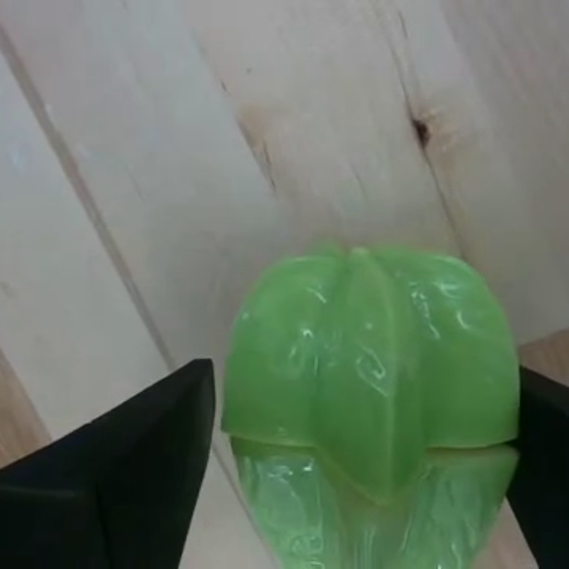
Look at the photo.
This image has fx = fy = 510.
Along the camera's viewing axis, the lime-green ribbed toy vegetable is 0.081 metres out.
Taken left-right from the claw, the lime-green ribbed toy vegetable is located 0.003 metres right.
